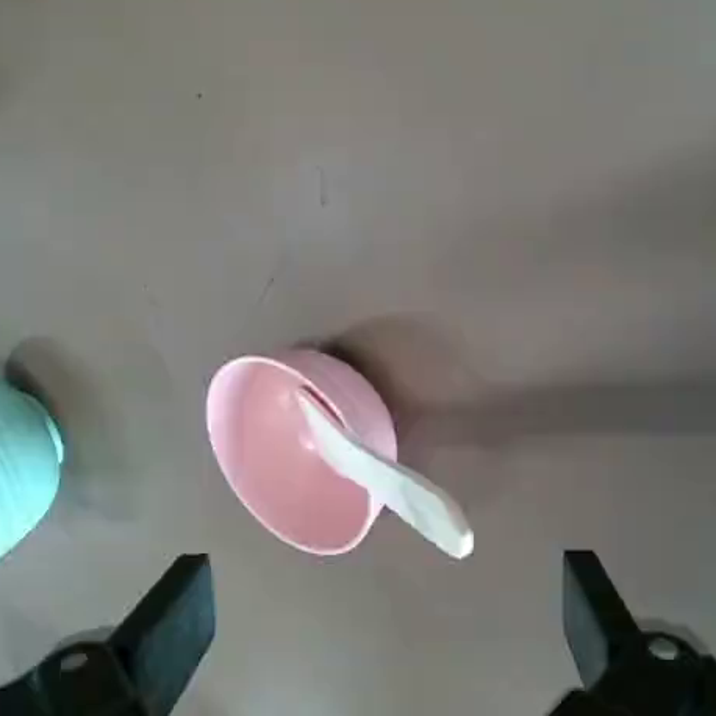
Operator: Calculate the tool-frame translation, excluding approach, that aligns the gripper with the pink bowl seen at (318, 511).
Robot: To line the gripper up with the pink bowl seen at (318, 511) in its own frame, it should move 0.056 m left and 0.068 m down.
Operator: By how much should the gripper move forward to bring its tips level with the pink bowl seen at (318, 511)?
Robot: In the gripper's forward direction, the gap from the tips to the pink bowl seen at (318, 511) measures 0.194 m.
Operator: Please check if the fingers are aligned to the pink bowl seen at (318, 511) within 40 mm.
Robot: No.
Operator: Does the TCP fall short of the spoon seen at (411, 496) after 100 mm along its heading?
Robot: No.
